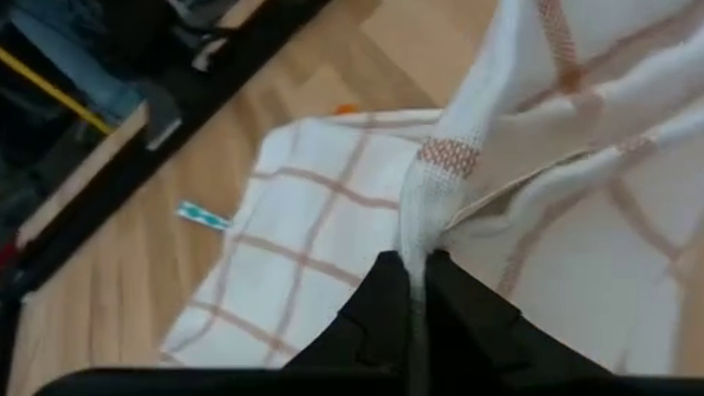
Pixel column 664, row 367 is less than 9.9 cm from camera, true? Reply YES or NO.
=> NO
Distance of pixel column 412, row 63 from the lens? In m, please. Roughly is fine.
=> 0.38 m
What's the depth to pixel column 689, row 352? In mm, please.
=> 201 mm
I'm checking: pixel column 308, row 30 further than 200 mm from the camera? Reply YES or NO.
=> YES
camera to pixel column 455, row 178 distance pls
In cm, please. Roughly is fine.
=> 11 cm
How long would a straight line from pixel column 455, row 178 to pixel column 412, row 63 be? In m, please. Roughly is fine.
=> 0.29 m
